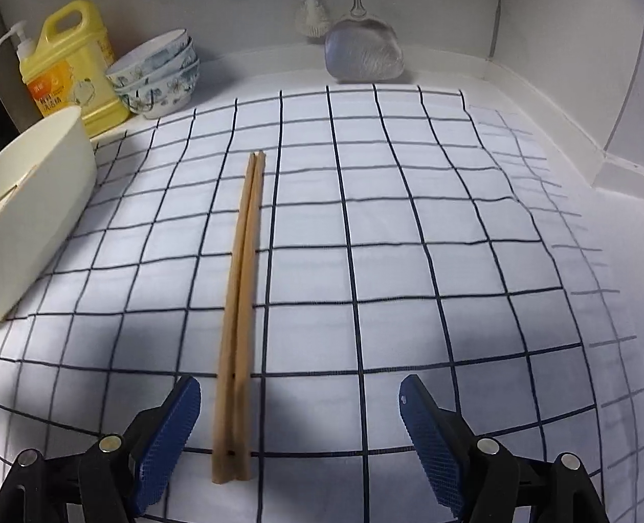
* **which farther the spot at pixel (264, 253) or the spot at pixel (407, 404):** The spot at pixel (264, 253)
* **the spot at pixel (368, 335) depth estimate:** 6.1 in
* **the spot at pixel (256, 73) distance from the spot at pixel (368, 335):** 16.4 in
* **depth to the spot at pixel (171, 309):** 6.6 in
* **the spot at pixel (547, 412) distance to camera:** 4.7 in
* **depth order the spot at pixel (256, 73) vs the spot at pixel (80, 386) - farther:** The spot at pixel (256, 73)
